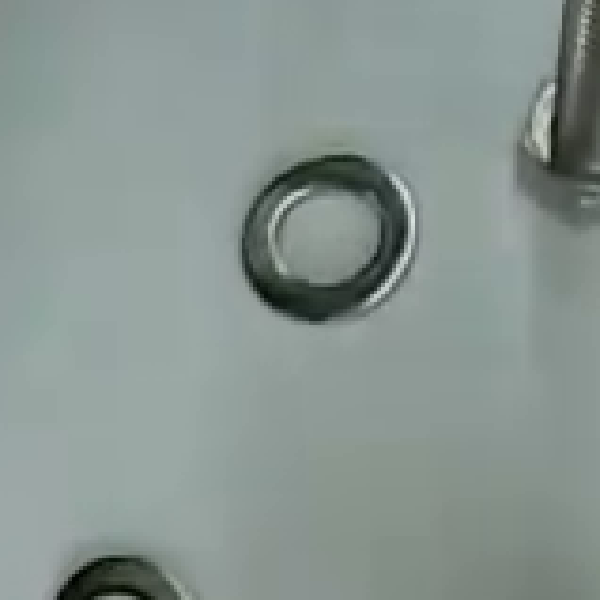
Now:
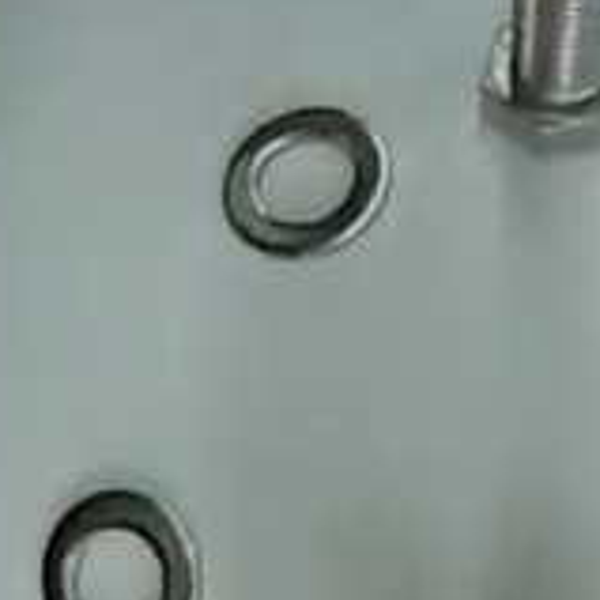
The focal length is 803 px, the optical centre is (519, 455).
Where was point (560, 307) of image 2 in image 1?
[589, 386]
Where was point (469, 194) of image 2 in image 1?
[500, 259]
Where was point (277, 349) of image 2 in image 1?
[295, 415]
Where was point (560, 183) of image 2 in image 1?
[598, 252]
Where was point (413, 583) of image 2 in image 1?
out of view
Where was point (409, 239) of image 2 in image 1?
[437, 304]
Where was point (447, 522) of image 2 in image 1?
out of view
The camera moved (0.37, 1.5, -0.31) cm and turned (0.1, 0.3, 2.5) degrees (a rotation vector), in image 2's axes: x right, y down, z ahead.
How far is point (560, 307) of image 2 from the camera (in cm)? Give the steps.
Match in image 1: (589, 386)
Lens distortion: small
Without the rotation = (589, 386) rotated by (-0.1, -0.3, -2.5) degrees = (582, 385)
Disparity in y = 385 - 307 = 78 px
Pixels from centre = 385 - 455 = -70 px
Depth = (focal length * move down - pixels from centre * move ahead) / disparity = (803 * 1.5 - (-70) * (-0.31)) / 78 = (1204.5 - 21.7) / 78 = 1182.8 / 78 = 15.2 cm
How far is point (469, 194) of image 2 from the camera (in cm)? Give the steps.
Match in image 1: (500, 259)
Lens distortion: too large to triangulate
Depth by eye ~ 15.4 cm
